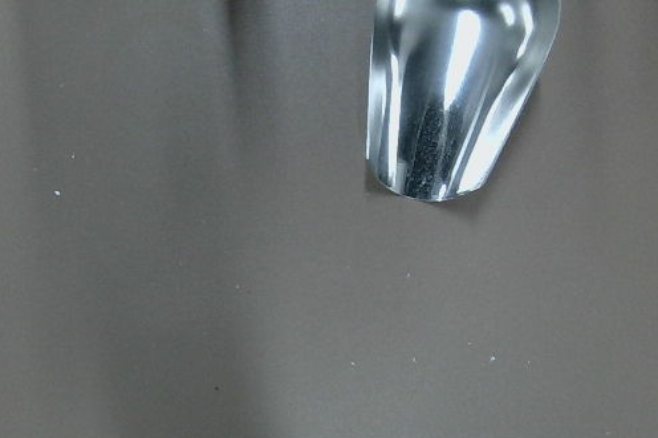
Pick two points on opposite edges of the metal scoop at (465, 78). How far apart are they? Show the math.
Actual size: about 9.0 cm
Endpoints: (370, 75), (535, 81)
Size in pixels = sqrt((535 - 370)^2 + (81 - 75)^2) = 165 px
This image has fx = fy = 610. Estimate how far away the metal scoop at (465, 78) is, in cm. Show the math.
Distance from the camera = focal length * actual size / size in pixels = 610 * 9.0 / 165 = 33.3 cm
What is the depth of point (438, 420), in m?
0.361
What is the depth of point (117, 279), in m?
0.361
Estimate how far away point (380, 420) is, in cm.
36.2
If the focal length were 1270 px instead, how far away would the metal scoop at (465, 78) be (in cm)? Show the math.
Distance from the camera = focal length * actual size / size in pixels = 1270 * 9.0 / 165 = 69.3 cm
